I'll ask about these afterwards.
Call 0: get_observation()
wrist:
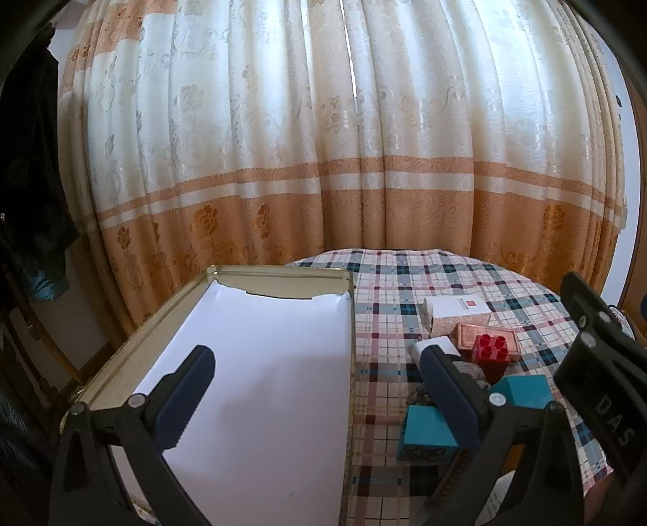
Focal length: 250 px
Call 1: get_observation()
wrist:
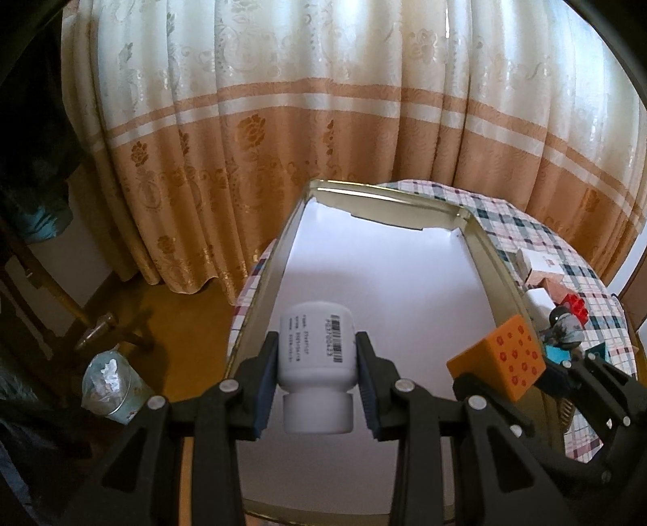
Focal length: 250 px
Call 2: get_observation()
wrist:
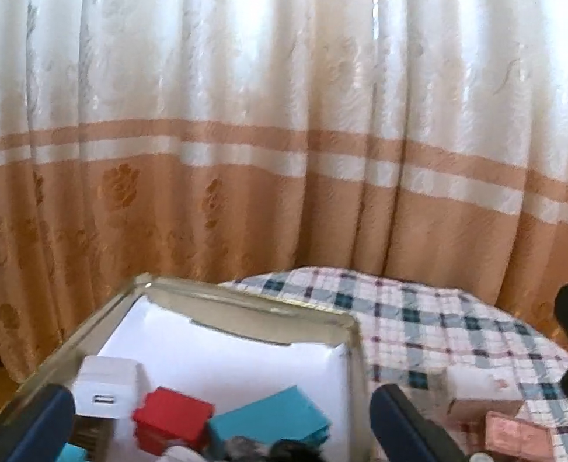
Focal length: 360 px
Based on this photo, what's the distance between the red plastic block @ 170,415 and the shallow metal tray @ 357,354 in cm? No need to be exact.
about 14 cm
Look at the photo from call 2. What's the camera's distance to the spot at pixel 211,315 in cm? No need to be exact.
about 30 cm
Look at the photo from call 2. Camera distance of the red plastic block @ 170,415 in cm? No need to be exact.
about 17 cm
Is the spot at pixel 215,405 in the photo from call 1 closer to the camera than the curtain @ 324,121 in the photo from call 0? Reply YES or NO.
YES
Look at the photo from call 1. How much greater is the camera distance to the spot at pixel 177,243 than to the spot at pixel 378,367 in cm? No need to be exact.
about 68 cm
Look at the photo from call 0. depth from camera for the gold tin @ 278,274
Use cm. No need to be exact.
about 32 cm
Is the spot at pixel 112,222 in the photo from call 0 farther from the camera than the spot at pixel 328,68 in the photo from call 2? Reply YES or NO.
YES
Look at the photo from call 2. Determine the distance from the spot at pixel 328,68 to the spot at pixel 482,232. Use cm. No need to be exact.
about 30 cm
